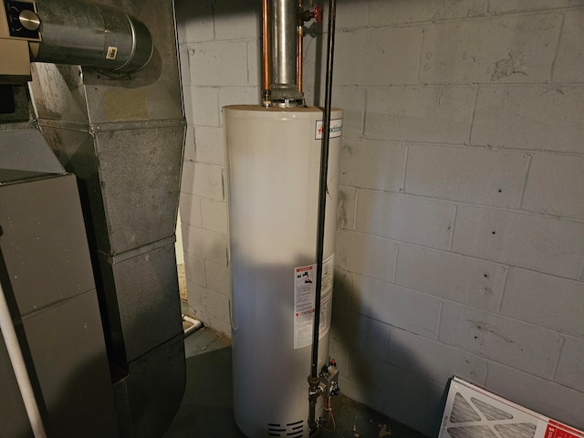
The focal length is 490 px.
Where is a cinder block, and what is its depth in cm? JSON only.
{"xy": [491, 50], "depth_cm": 135.2}
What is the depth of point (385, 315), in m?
1.744
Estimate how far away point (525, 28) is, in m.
1.301
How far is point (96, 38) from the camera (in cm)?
128.6
